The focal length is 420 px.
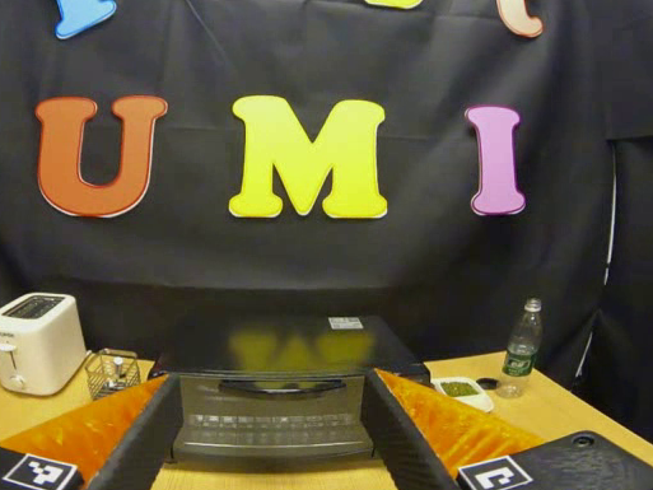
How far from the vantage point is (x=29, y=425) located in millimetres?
425

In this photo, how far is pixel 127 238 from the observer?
0.74 meters

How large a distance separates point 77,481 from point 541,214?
1.01m

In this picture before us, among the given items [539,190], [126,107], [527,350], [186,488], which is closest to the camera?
[186,488]

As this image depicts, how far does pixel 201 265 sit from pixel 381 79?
0.60 meters

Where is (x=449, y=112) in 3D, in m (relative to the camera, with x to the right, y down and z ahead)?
(0.284, -0.326, 0.837)

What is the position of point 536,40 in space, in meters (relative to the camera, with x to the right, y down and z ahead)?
(0.571, -0.577, 0.832)

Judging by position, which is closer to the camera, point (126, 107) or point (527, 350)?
point (527, 350)

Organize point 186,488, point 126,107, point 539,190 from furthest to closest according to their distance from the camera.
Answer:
point 539,190
point 126,107
point 186,488

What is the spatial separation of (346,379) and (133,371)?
0.40 metres

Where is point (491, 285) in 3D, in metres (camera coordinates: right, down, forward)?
(0.382, 0.113, 0.882)

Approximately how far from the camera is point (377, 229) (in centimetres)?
81.6

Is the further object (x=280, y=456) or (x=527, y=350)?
(x=527, y=350)

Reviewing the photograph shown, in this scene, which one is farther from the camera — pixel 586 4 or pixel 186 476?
pixel 586 4

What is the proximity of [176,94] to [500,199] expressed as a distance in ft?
2.46

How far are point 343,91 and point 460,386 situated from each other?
27.83 inches

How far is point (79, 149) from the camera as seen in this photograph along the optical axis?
0.70 meters

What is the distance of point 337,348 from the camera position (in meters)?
0.49

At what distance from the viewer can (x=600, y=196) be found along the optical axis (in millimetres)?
865

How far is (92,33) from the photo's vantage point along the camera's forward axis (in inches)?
26.94

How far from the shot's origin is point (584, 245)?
87.7cm

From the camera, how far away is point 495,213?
33.68 inches

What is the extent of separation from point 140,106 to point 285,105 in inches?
11.99
